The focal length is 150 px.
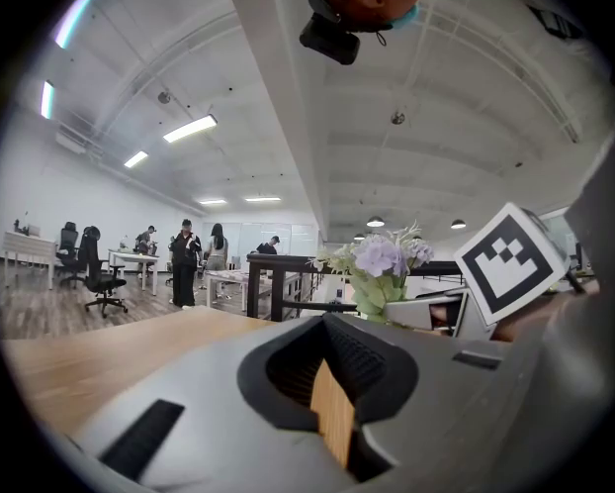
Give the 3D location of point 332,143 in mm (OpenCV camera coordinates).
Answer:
(556, -2365, 2982)

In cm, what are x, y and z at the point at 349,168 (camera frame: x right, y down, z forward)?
(116.2, -217.9, 381.0)

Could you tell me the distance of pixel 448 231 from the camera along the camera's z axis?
5533mm

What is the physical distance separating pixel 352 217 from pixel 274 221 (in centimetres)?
341.1

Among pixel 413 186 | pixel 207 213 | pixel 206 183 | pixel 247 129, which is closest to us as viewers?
pixel 247 129

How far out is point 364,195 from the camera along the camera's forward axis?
16.661 feet

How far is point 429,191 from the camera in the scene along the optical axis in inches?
156.47

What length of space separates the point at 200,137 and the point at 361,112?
143.13 inches

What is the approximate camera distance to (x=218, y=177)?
4629mm

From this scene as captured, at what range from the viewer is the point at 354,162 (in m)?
3.527

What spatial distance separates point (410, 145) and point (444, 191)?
8.857 ft

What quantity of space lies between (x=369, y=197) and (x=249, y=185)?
4461mm

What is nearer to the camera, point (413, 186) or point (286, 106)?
point (286, 106)

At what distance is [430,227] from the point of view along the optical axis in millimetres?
5969

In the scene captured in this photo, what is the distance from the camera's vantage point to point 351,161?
3518mm

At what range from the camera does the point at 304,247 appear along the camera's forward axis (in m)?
5.083

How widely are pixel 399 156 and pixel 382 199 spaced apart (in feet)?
7.468

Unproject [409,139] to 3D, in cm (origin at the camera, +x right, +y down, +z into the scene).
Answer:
(218.3, -232.6, 239.6)

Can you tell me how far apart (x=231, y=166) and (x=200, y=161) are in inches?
40.64

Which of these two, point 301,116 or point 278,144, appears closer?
point 301,116

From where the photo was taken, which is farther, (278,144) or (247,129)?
(278,144)

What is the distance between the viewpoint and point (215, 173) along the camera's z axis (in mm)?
4361

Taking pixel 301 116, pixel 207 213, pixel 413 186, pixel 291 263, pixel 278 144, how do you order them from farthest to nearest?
pixel 207 213, pixel 413 186, pixel 278 144, pixel 301 116, pixel 291 263
